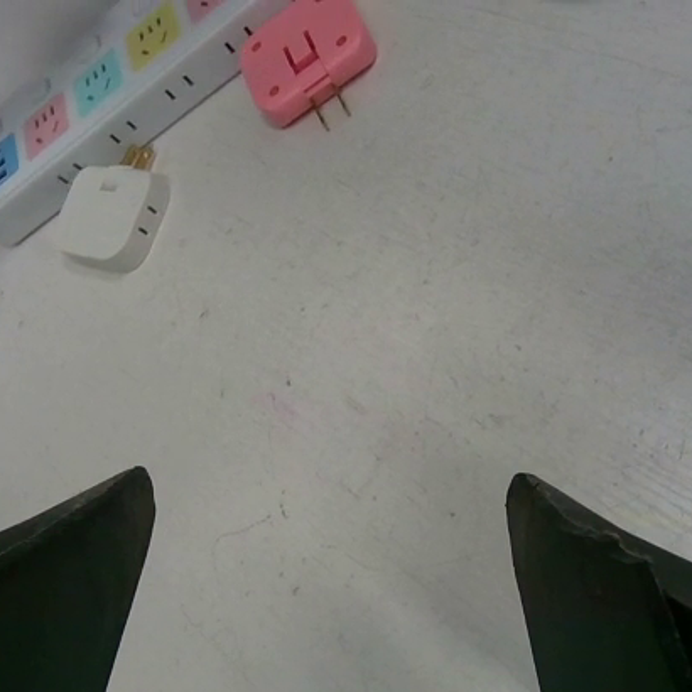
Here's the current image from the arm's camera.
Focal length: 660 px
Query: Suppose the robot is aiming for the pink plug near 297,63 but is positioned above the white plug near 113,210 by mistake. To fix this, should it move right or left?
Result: right
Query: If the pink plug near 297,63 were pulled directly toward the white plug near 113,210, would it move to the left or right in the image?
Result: left
